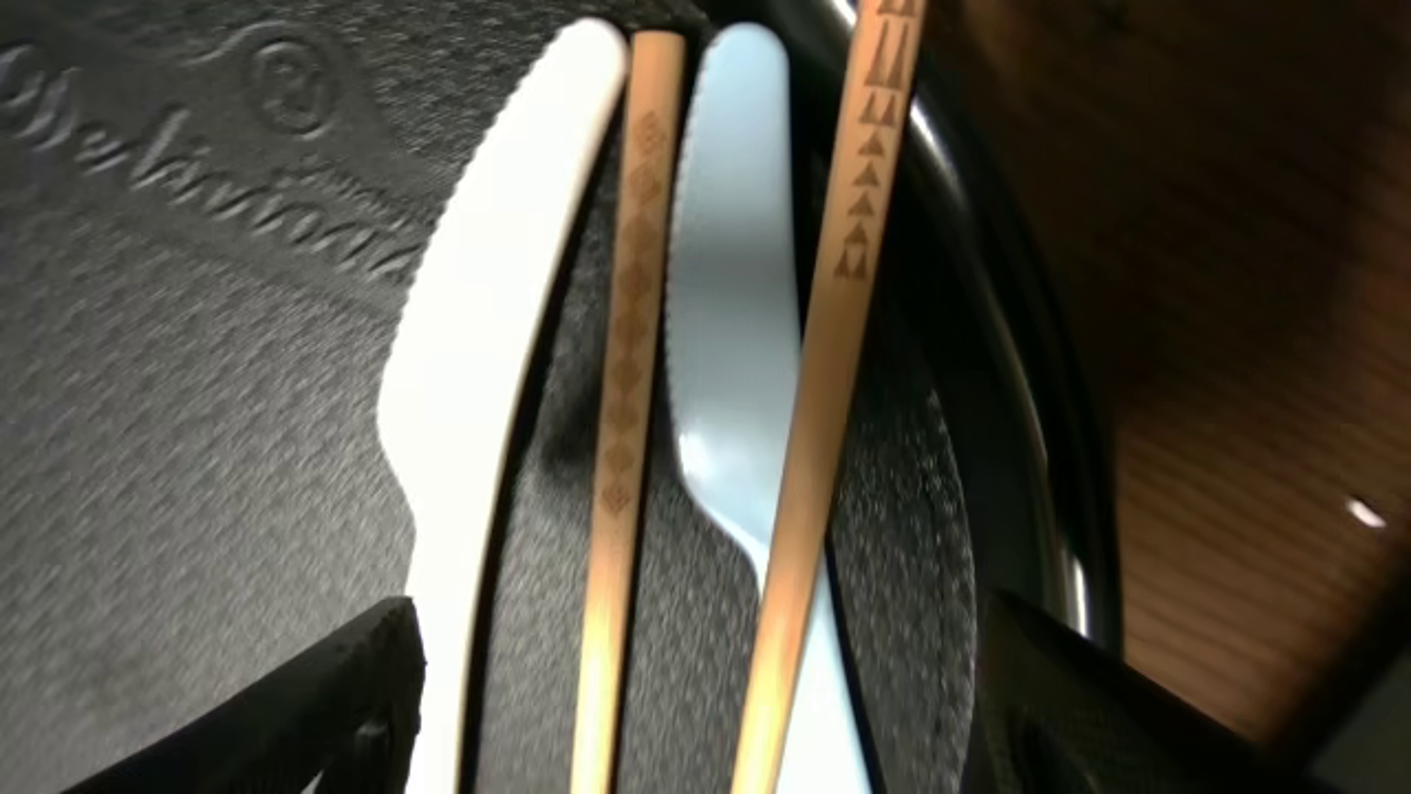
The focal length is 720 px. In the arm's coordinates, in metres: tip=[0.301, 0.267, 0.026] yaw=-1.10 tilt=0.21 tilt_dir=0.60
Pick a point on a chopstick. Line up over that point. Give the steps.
Chopstick: at (885, 62)
Spot straight below the gripper: (703, 550)
Gap right in the image ≈ 0.021 m
Gap up in the image ≈ 0.074 m
Image right, in the arm's axes = (cos(yaw), sin(yaw)) = (cos(-1.10), sin(-1.10)) = (0.454, -0.891)
Image up, in the arm's axes = (-sin(yaw), cos(yaw)) = (0.891, 0.454)
Move = gap right × image right + gap up × image up = 0.021 × (0.454, -0.891) + 0.074 × (0.891, 0.454) = (0.075, 0.015) m
New position = tip + move = (0.301, 0.267) + (0.075, 0.015) = (0.376, 0.282) m
Length of the move = √(0.075² + 0.015²) = 0.076 m
Already lined up (within 0.02 m)? 0.076 ≥ 0.02, so no
